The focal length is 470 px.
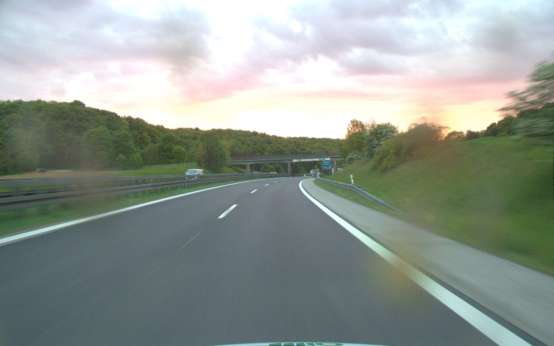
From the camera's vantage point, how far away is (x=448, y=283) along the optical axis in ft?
21.3

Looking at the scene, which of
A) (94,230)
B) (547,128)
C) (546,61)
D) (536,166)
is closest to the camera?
(94,230)

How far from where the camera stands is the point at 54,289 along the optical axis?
5.90 m

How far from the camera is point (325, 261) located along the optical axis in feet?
26.0

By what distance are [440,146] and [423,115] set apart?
3.97 metres

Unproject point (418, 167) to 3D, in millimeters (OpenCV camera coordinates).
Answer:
(10207, -179, 34645)

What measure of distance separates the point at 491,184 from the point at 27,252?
1582 cm

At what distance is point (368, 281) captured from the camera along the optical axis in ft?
21.7

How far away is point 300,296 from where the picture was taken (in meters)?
5.74

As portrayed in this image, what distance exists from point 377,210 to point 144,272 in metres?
12.8

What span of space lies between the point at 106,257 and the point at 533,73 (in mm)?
11844

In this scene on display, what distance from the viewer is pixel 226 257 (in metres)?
8.22

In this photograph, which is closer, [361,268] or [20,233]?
[361,268]

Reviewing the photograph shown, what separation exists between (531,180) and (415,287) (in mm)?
12460

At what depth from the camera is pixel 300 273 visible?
7015 millimetres

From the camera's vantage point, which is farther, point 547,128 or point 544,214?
point 547,128

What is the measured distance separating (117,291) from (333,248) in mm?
4776

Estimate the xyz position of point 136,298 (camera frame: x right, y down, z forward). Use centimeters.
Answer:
(-174, 147, 559)

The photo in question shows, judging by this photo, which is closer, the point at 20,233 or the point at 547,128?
the point at 20,233

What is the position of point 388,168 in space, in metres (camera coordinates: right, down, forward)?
(9.90, -0.18, 43.03)

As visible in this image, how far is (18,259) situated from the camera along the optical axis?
7879 millimetres

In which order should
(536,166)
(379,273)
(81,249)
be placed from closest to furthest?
(379,273) < (81,249) < (536,166)

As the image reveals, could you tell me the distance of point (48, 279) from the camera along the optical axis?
6.49 m
